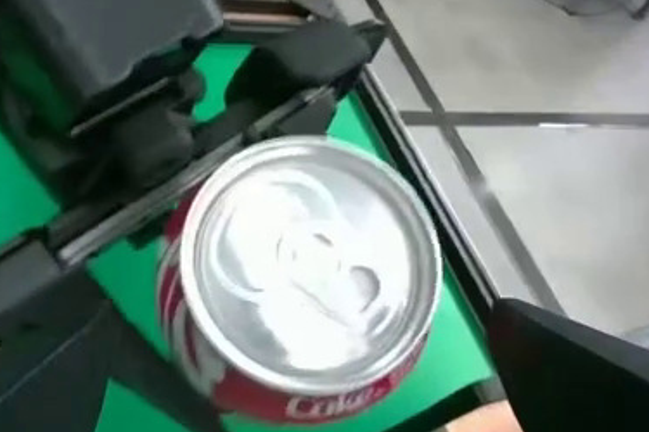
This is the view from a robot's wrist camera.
Q1. Can you estimate how wide the can at [302, 265] actually is?
A1. The can at [302, 265] measures 6 centimeters across.

Q2. Estimate how far from the lens the can at [302, 265] is.
A2. Measured from the camera, the can at [302, 265] is 12 centimeters away.

